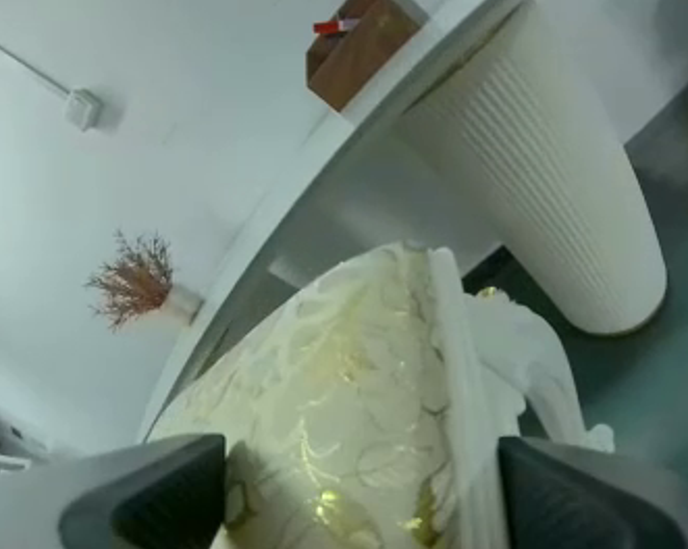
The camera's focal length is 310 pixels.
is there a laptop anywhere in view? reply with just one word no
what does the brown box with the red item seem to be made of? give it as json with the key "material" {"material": "wood"}
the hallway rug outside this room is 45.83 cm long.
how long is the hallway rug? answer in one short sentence the hallway rug is 45.83 cm long.
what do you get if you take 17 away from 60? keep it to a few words it's 43
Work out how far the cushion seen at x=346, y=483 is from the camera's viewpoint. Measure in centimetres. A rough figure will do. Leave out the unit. 7
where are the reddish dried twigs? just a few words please in a pale vase
